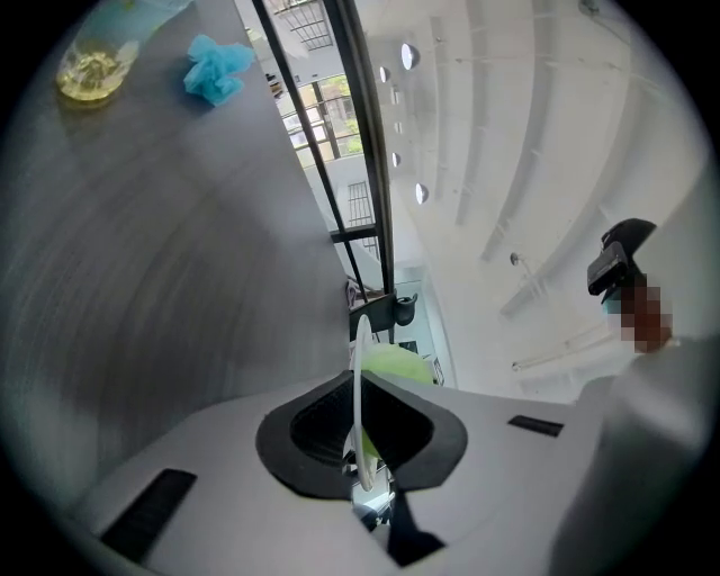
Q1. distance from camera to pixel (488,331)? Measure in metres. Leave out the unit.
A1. 2.772

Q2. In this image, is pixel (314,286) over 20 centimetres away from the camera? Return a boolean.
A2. true

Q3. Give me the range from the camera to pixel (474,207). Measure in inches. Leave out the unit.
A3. 114.9

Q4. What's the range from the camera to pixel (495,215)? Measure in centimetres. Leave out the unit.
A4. 240.4

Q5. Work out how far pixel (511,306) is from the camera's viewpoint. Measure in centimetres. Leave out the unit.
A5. 232.3

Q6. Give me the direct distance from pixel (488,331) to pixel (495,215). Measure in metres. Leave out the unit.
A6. 2.172

